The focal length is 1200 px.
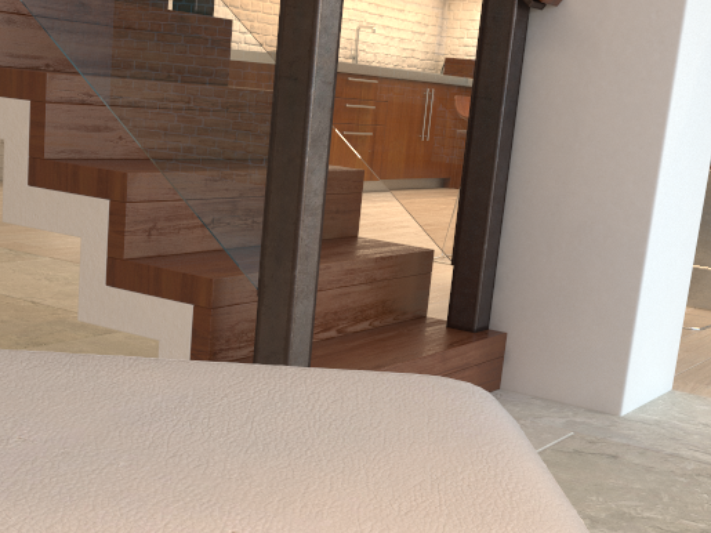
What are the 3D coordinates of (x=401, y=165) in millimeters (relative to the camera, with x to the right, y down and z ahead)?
(125, -274, 3356)

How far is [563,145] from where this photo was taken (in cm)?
317

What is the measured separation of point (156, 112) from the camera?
104 inches

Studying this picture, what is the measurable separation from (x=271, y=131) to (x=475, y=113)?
90 cm

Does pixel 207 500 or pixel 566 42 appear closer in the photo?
pixel 207 500

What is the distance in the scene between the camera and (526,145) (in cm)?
322

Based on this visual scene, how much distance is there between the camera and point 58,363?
0.99m

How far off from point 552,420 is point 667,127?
78cm

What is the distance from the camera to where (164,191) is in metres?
2.74

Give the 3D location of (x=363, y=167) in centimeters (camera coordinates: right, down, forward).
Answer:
(6, -72, 905)

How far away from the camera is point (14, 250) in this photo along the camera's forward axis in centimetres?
486

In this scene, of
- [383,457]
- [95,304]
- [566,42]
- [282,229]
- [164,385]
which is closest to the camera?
[383,457]

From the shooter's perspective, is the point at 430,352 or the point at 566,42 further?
the point at 566,42

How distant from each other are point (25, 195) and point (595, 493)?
1444mm

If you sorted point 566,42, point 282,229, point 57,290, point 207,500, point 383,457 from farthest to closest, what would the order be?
point 57,290
point 566,42
point 282,229
point 383,457
point 207,500

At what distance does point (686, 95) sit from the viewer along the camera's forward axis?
3115mm

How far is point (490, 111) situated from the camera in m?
3.17

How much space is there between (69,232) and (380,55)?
1.07m

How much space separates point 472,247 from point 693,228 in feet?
2.16

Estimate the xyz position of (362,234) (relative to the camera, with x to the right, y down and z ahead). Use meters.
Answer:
(0.04, -0.17, 6.58)

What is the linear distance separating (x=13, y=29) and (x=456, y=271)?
127cm

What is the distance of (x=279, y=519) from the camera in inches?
30.2
